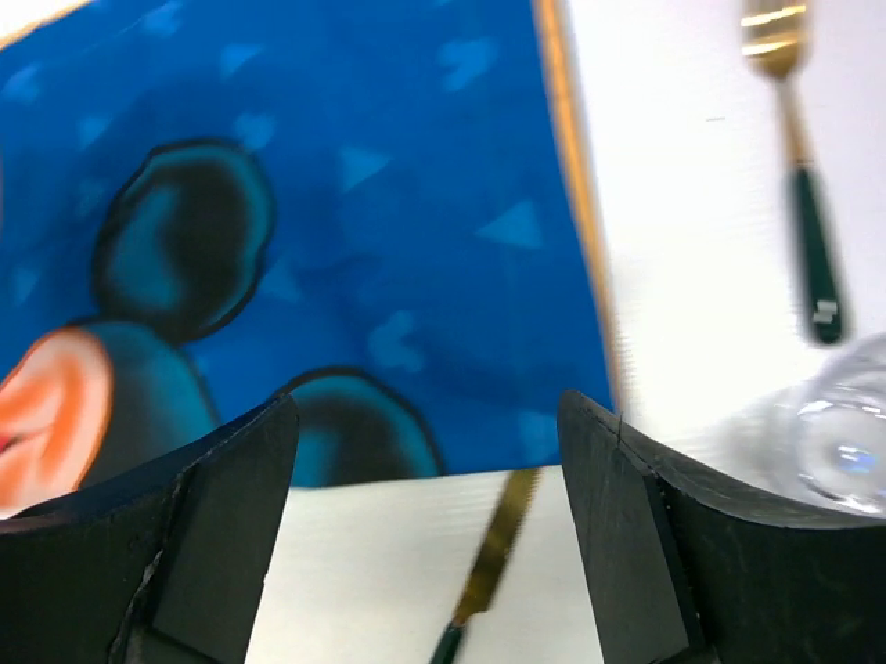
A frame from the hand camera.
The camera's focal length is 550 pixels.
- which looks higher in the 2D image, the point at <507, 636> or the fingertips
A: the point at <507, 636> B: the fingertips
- B
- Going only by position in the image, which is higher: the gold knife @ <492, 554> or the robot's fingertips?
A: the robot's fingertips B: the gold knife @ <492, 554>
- A
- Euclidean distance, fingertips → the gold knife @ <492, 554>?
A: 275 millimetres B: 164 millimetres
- B
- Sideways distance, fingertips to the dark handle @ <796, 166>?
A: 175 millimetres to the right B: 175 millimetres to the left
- A
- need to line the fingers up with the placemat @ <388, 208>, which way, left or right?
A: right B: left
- B
